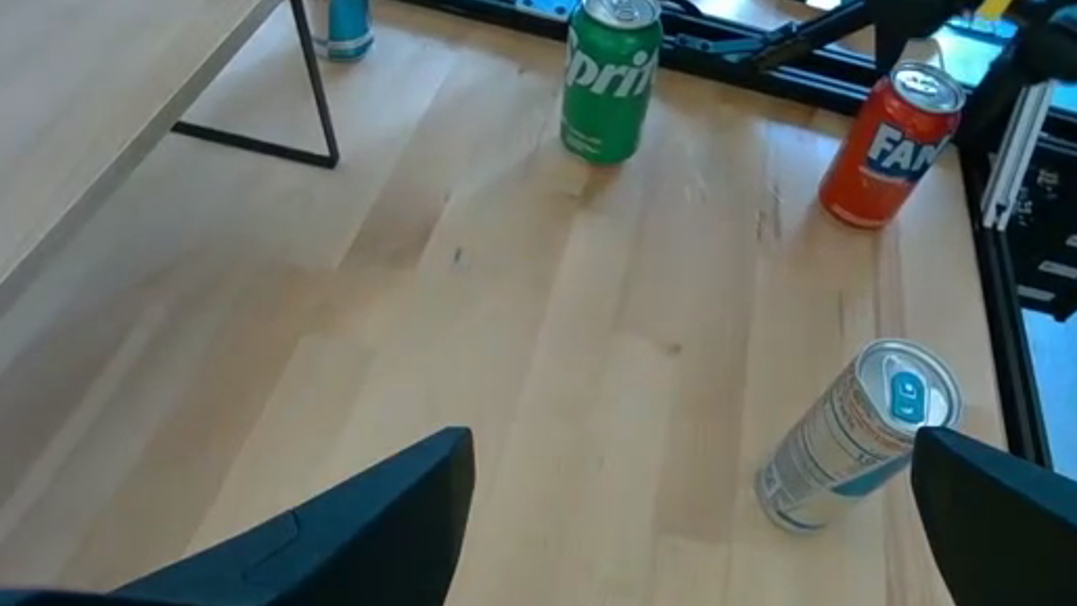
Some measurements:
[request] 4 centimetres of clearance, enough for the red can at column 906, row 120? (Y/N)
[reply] N
